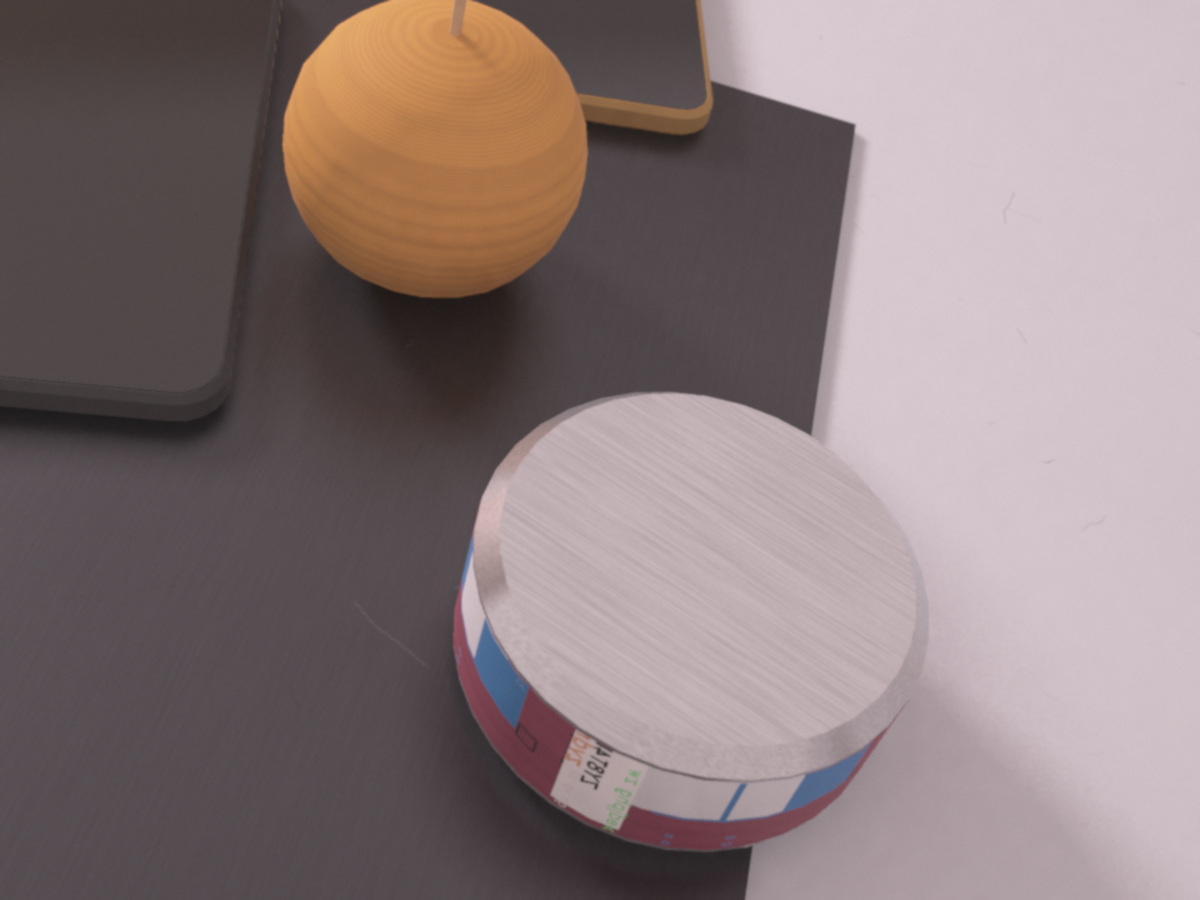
viewer distance to the can at (x=686, y=620) (m): 0.259
closer to camera (the point at (x=431, y=40) vs the point at (x=785, y=815)): point at (x=785, y=815)
the point at (x=575, y=227) compared to the point at (x=306, y=135), nearer: point at (x=306, y=135)
